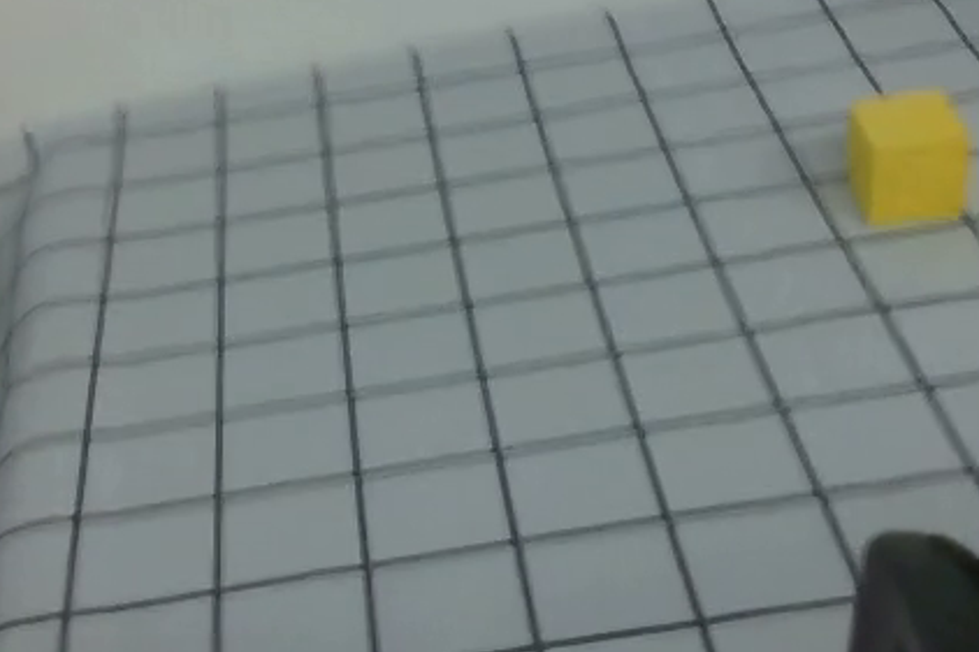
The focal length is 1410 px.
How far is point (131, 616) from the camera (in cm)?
48.4
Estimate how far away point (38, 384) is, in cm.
59.0
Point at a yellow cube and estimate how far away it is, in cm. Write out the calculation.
Position in the image: (908, 140)
Endpoints: (903, 92), (914, 219)
Apparent span = sqrt((914 - 903)^2 + (219 - 92)^2) = 127 px
Physical span ≈ 5.4 cm
Depth = focal length * physical span / apparent span = 1410 * 5.4 / 127 = 60.0 cm
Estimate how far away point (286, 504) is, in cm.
51.5
